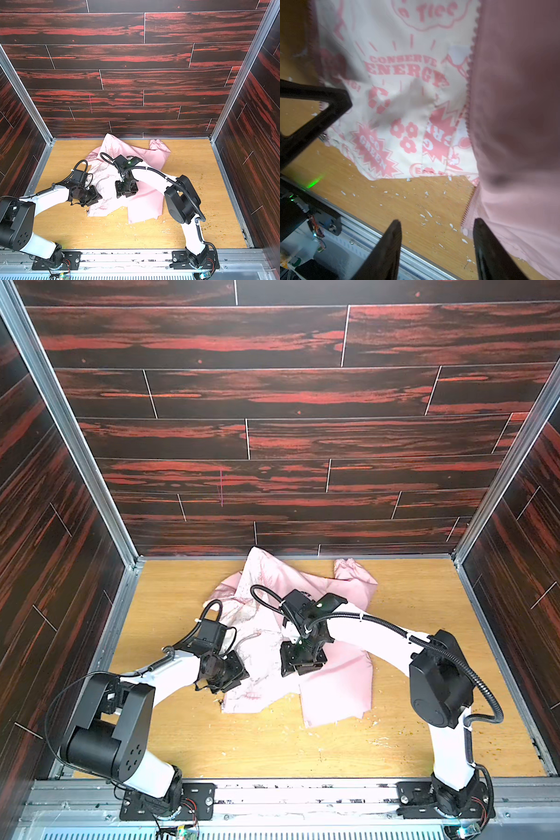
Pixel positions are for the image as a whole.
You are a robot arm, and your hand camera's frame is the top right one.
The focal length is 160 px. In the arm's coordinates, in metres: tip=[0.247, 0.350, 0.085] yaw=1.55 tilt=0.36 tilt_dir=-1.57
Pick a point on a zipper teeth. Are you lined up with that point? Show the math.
Zipper teeth: at (468, 208)
Going straight down, the gripper lands at: (455, 170)
Error right in the image ≈ 0.014 m
Error up in the image ≈ -0.065 m
Image right, in the arm's axes = (cos(yaw), sin(yaw)) = (cos(1.55), sin(1.55)) = (0.021, 1.000)
Image up, in the arm's axes = (-sin(yaw), cos(yaw)) = (-1.000, 0.021)
Move = error right × image right + error up × image up = 0.014 × (0.021, 1.000) + (-0.065) × (-1.000, 0.021) = (0.065, 0.013) m
Target = tip + move = (0.247, 0.350) + (0.065, 0.013) = (0.312, 0.363) m
Length of the move = √(0.065² + 0.013²) = 0.066 m
Lined up (within 0.02 m)? 0.066 ≥ 0.02, so no
